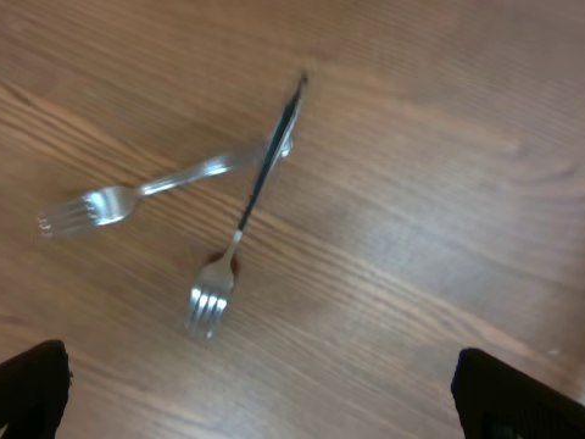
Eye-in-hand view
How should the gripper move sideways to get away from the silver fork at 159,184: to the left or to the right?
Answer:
right
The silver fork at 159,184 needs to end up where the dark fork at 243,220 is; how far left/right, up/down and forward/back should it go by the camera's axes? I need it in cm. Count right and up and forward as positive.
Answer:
(6.4, -2.7, -0.6)
